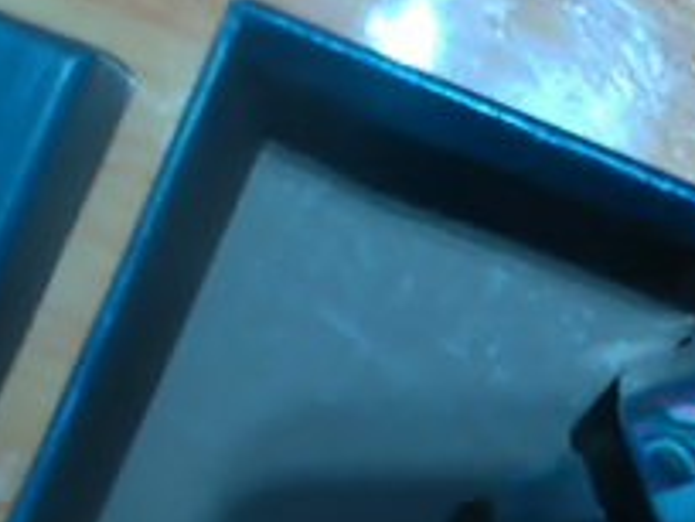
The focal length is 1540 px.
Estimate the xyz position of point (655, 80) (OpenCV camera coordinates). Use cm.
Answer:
(5.4, -3.2, 26.6)

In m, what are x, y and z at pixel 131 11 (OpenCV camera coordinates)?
(-0.037, -0.043, 0.269)

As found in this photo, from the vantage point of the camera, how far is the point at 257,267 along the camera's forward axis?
26.5cm

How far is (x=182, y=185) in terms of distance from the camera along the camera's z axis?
20.3 centimetres

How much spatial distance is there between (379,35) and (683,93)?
0.178ft

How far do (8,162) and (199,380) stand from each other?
2.04 inches

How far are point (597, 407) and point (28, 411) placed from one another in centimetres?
9.5

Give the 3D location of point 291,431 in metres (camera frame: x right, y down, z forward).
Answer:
(-0.009, 0.028, 0.264)

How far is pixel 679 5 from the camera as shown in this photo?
0.266m

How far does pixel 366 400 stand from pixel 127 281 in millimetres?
78

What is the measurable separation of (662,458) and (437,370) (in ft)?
0.182

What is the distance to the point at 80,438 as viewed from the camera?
0.212m

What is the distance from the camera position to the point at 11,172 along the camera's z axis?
236mm

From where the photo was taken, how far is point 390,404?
263 mm

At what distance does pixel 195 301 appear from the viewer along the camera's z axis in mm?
265

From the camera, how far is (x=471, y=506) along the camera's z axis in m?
0.262

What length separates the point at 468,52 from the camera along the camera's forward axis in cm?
26.7
